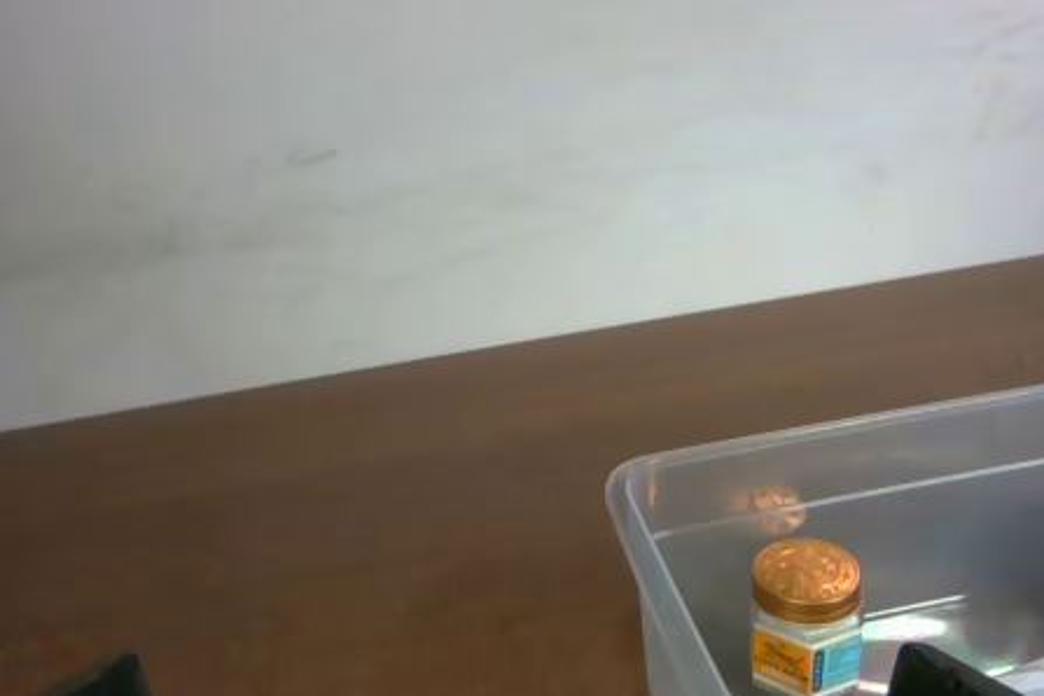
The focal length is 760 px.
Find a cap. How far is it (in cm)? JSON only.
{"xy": [806, 571], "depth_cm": 28.2}
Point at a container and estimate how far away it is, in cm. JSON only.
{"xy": [1024, 505], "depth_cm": 31.6}
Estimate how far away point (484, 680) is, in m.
0.326
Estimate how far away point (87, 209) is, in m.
0.536
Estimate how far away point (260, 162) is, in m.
0.543
